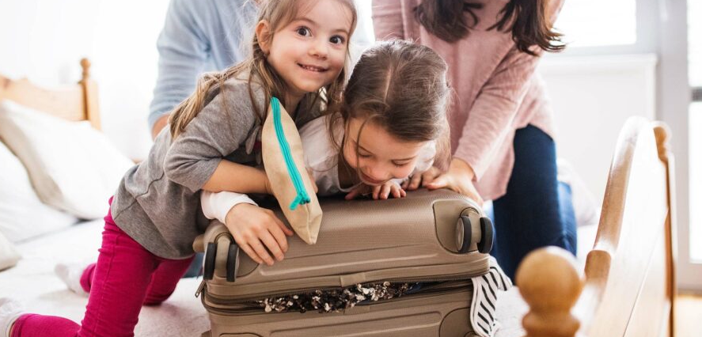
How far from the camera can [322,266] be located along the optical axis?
96cm

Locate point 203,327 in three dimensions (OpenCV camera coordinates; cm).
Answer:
(-29, 31, 131)

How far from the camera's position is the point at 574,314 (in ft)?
2.01

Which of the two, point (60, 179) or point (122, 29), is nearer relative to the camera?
point (60, 179)

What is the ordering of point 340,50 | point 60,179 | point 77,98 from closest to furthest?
point 340,50 → point 60,179 → point 77,98

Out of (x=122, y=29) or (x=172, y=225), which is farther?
(x=122, y=29)

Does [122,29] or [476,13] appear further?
[122,29]

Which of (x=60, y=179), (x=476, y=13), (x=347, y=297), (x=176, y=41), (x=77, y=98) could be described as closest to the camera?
(x=347, y=297)

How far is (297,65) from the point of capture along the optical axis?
44.2 inches

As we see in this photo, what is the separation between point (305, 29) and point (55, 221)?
1.41 metres

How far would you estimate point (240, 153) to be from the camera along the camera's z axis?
45.6 inches

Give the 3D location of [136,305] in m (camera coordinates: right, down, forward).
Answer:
(-0.39, 0.25, 1.21)

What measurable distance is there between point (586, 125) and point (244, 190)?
2.53 metres

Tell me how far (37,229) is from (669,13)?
8.92 ft

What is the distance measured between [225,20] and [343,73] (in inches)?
30.2

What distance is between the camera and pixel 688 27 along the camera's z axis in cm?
296

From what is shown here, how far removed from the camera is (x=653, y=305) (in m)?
1.37

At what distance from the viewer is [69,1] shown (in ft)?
9.16

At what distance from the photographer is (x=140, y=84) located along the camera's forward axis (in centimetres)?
331

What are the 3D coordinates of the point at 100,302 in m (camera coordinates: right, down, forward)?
(-0.44, 0.24, 1.18)

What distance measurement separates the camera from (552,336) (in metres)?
0.59

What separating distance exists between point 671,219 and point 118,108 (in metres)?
2.44

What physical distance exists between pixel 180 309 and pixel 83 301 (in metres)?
0.24
